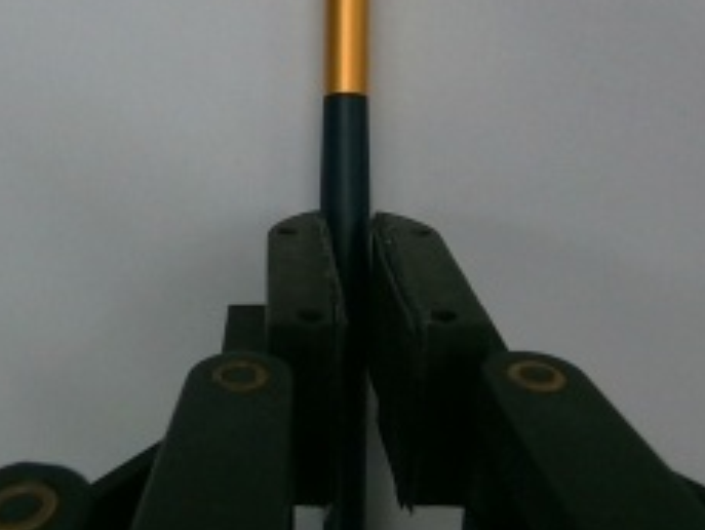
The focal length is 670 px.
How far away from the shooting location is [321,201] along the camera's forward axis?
4.11 inches

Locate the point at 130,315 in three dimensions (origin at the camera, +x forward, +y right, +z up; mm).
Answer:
(109, -37, -8)

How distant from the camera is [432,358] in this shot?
0.07 m

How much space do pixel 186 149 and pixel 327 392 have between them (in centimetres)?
5.5

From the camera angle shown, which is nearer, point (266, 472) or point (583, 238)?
point (266, 472)

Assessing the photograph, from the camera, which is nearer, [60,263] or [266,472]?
[266,472]

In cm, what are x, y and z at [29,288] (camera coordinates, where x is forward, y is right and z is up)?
(10.8, -5.4, -0.4)

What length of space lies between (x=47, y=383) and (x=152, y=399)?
0.058 ft

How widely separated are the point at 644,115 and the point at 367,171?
0.156 ft

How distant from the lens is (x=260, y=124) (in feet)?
0.37

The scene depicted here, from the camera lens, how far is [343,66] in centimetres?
10.8

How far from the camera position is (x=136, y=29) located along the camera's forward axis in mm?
112

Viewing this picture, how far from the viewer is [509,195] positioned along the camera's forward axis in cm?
11.3

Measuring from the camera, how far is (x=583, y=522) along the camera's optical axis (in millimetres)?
55

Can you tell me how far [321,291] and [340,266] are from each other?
0.056 feet

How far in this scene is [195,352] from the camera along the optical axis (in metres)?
0.11

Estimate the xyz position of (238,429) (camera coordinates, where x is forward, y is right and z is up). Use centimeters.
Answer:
(6.2, -1.1, -1.5)

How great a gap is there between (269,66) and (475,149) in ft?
0.12

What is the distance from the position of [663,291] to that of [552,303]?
1.8 cm

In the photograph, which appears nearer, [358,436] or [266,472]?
[266,472]

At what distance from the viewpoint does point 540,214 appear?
0.370ft
